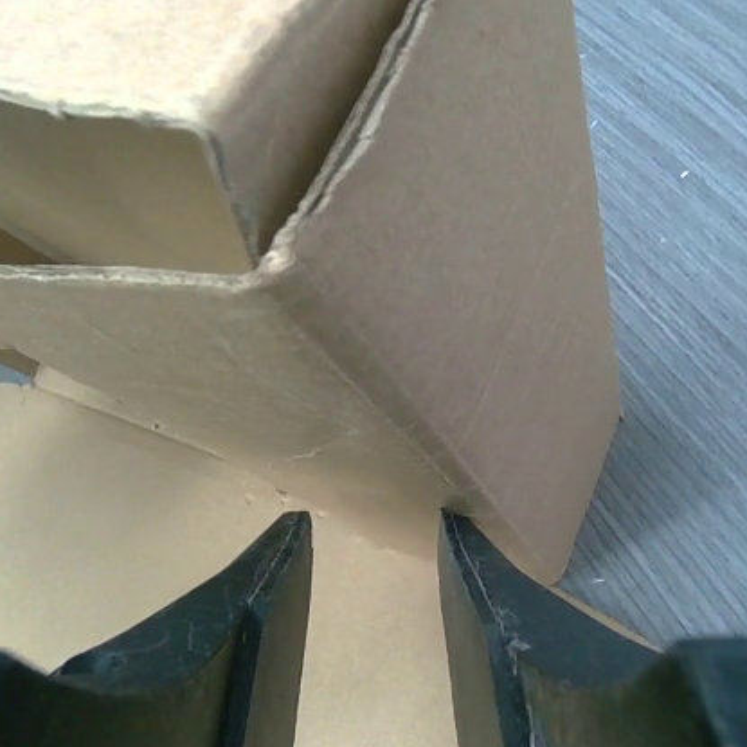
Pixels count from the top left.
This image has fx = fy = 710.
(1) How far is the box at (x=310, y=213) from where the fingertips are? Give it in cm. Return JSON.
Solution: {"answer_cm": 9.3}
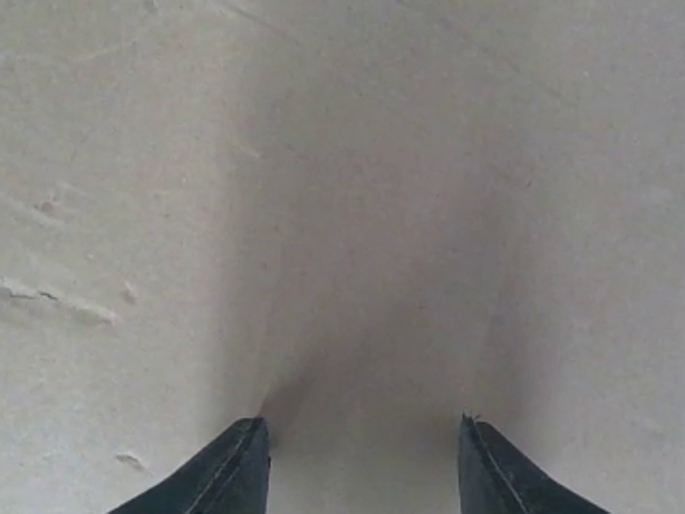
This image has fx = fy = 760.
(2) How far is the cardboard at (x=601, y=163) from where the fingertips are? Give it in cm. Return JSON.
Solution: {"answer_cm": 7.2}
